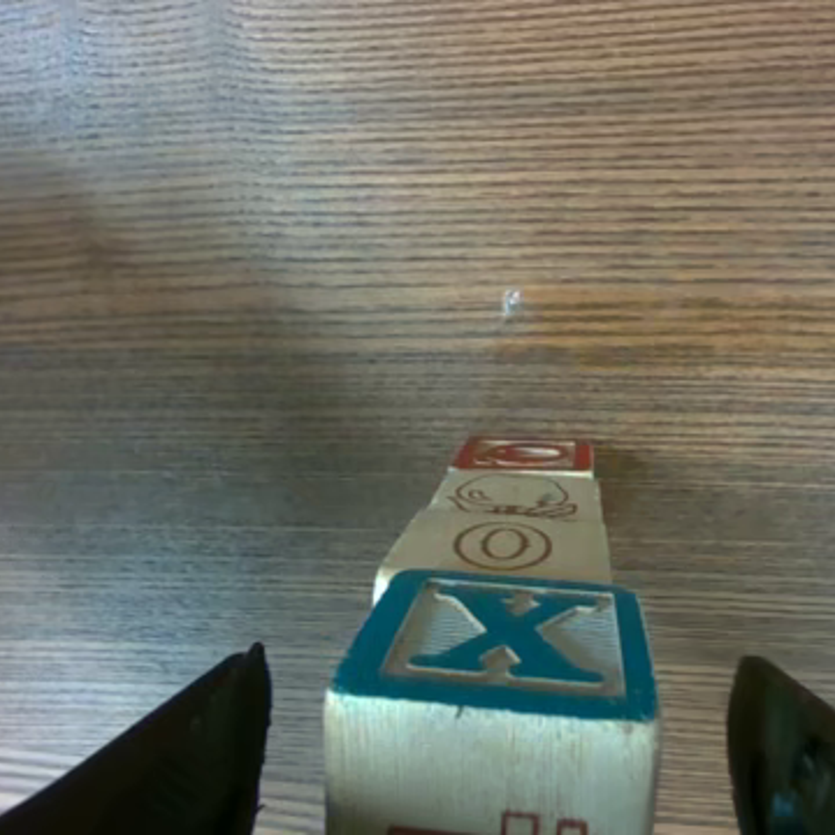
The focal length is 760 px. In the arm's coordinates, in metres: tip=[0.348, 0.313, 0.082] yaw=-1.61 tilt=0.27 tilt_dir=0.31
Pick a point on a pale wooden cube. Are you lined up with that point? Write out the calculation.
Pale wooden cube: pixel (492, 710)
Going straight down, the gripper lands at: (536, 493)
Offset right in the picture ≈ 0.003 m
Offset up in the picture ≈ 0.015 m, after correcting for the viewing angle (in raw pixels, the point is below the landing spot)
Picture right, in the arm's axes = (cos(yaw), sin(yaw)) = (cos(-1.61), sin(-1.61)) = (-0.039, -0.999)
Picture up, in the arm's axes = (-sin(yaw), cos(yaw)) = (0.999, -0.039)
Move = offset right * picture right + offset up * picture up = 0.003 * (-0.039, -0.999) + 0.015 * (0.999, -0.039) = (0.015, -0.004) m
Target = tip + move = (0.348, 0.313) + (0.015, -0.004) = (0.363, 0.309) m
Length of the move = sqrt(0.015^2 + (-0.004)^2) = 0.016 m
Lined up (within 0.02 m)? 0.016 < 0.02, so yes
